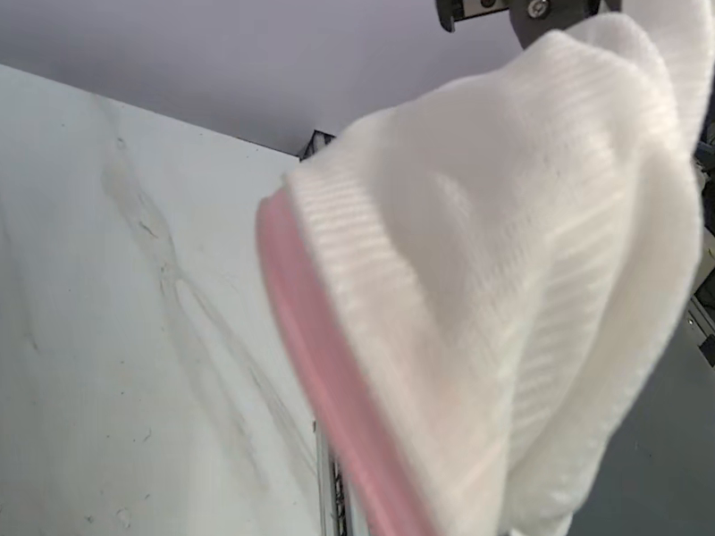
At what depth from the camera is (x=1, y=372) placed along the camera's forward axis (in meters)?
0.394

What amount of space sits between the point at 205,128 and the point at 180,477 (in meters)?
0.445

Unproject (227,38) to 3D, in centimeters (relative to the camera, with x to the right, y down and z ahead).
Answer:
(-13.8, -23.8, 66.9)

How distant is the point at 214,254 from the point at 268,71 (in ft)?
0.857

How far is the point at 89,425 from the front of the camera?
1.280 feet

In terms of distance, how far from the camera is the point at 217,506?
1.260 feet

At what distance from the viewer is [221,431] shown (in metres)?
0.419

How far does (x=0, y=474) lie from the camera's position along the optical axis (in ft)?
1.165

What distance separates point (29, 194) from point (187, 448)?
0.770ft

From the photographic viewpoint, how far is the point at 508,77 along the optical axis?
0.086 meters

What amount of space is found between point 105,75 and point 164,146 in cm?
13.6

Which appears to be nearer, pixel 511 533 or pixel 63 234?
pixel 511 533

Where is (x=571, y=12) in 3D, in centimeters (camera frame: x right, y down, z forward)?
(7.2, -8.1, 18.8)

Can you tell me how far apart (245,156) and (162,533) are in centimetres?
38.5

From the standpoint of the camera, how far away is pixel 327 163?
87mm

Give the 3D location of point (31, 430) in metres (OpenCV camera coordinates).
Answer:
(-0.173, 0.079, 0.377)

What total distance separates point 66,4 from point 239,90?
181mm

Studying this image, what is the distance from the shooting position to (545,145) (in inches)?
3.07

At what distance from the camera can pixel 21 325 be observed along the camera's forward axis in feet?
1.379
